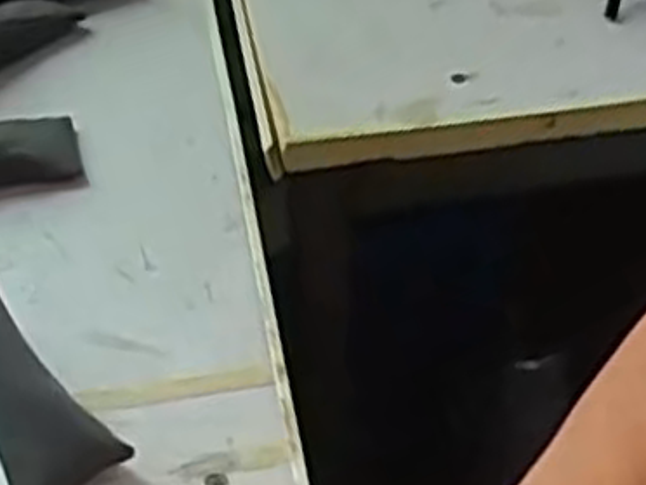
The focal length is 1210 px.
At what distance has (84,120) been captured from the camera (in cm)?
56.5

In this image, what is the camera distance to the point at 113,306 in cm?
48.1

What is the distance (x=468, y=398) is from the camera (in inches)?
37.29

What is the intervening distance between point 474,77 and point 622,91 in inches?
2.73

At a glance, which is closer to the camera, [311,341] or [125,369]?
[125,369]

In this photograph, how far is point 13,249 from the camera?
0.506 meters

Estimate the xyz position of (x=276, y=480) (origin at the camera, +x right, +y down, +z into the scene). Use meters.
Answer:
(-0.016, 0.082, 0.416)

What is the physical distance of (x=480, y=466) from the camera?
38.80 inches

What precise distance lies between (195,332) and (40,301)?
0.066m

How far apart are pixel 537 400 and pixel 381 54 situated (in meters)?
0.444

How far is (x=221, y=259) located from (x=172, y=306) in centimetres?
3.3

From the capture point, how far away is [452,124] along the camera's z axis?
0.561m

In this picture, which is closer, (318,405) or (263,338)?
(263,338)

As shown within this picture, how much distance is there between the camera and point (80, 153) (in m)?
0.549

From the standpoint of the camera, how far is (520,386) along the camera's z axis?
3.154ft

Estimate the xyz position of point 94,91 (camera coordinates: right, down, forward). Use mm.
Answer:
(-110, -73, 583)

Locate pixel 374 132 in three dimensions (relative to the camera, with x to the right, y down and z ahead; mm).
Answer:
(23, -50, 556)

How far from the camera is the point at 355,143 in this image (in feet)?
1.818

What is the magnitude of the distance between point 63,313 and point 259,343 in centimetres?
8.0

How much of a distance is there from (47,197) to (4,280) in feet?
0.170

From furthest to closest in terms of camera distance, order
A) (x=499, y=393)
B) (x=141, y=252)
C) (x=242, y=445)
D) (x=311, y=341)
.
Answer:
(x=499, y=393) > (x=311, y=341) > (x=141, y=252) > (x=242, y=445)

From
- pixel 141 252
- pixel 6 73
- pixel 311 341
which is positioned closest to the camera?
pixel 141 252
